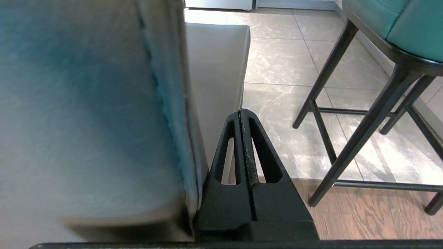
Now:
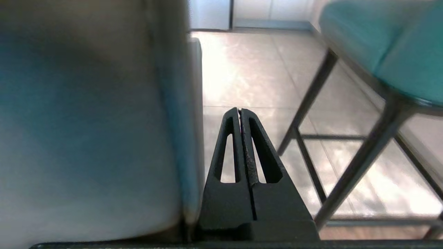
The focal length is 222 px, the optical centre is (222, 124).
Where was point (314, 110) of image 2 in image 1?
[333, 88]
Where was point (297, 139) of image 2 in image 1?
[314, 112]
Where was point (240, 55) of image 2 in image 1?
[262, 35]
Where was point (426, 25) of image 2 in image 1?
out of view
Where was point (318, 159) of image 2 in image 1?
[333, 133]
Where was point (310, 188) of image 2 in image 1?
[324, 157]
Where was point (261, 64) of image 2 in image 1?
[282, 43]
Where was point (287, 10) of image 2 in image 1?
out of view
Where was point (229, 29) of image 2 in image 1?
[253, 10]
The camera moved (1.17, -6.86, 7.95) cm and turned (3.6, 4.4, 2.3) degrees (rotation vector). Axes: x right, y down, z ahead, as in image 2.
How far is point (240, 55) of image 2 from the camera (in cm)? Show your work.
Match in image 1: (262, 35)
Lens distortion: small
Without the rotation = (262, 35) rotated by (-3.6, -4.4, -2.3) degrees = (241, 50)
Parallax in y = 50 - 55 = -5 px, too small to triangulate
Depth by eye ≈ 172.4 cm
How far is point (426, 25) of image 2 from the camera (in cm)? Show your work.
Match in image 1: out of view, so can't triangulate
Depth by eye ≈ 32.0 cm
